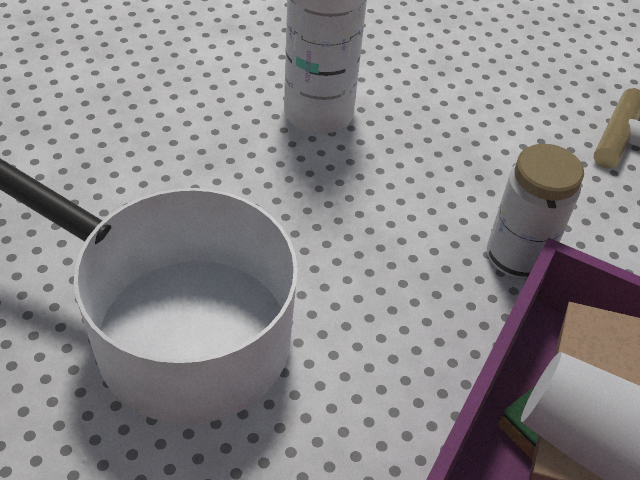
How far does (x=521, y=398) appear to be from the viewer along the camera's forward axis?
680mm

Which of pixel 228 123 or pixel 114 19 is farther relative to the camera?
pixel 114 19

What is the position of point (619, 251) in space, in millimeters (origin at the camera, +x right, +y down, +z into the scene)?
(287, 11, 822)

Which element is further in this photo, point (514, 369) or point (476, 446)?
point (514, 369)

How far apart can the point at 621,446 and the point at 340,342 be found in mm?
259

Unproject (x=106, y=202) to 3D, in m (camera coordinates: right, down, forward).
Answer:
(-0.205, -0.036, 0.826)

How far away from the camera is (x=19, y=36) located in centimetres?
98.1

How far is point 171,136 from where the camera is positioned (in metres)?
0.89

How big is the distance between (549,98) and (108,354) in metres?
0.58

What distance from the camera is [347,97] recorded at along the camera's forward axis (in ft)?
2.89

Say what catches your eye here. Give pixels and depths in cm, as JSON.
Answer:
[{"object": "pot", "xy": [179, 296], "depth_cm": 75.4}]

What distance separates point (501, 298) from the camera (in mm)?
778

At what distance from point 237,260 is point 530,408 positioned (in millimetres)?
299

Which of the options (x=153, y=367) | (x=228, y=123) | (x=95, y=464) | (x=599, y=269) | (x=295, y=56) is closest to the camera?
(x=153, y=367)

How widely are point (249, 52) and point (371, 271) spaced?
0.34 metres

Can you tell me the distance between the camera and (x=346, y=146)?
0.89m

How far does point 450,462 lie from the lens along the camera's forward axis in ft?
1.94

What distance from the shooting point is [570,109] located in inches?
37.49
